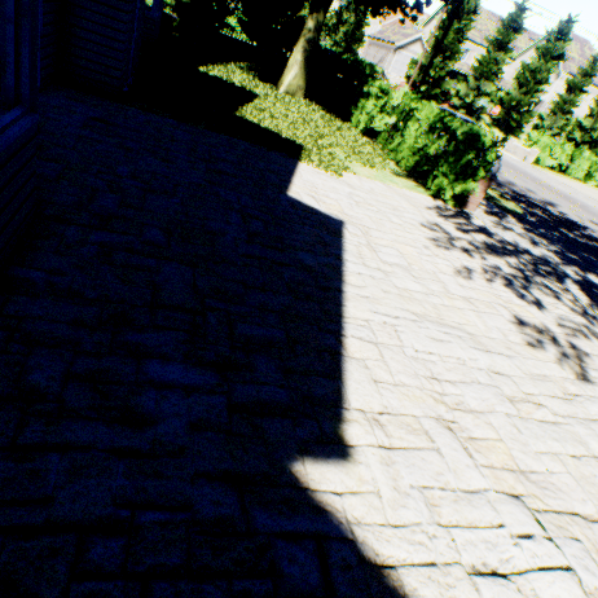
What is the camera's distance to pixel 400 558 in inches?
98.6

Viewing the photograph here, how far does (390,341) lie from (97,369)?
2.94m

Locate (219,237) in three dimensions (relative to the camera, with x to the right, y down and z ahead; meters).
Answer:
(-0.99, -0.74, 4.99)

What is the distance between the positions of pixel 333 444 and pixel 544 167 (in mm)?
36727

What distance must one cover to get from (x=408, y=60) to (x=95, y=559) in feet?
225

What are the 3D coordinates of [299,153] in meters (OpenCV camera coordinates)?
(-0.03, -3.41, 9.89)

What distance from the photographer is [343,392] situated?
3531 mm

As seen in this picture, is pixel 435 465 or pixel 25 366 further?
pixel 435 465

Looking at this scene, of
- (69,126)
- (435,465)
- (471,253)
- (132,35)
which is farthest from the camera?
(132,35)

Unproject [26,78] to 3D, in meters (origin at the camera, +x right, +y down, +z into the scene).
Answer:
(-2.17, -1.75, 3.12)

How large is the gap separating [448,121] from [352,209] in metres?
4.90

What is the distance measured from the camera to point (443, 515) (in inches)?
114

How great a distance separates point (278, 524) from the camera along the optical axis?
236 centimetres

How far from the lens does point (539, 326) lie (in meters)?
6.38

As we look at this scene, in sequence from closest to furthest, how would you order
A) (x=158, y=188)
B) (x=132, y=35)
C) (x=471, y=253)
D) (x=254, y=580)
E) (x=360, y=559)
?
1. (x=254, y=580)
2. (x=360, y=559)
3. (x=158, y=188)
4. (x=471, y=253)
5. (x=132, y=35)

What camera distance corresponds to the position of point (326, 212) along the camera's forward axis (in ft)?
23.5

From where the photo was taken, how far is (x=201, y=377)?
3045mm

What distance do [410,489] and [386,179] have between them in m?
9.26

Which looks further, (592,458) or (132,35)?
(132,35)

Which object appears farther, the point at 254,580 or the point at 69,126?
the point at 69,126

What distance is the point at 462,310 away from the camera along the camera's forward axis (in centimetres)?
588

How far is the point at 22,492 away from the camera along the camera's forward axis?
1944 mm

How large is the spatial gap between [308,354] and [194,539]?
6.37ft
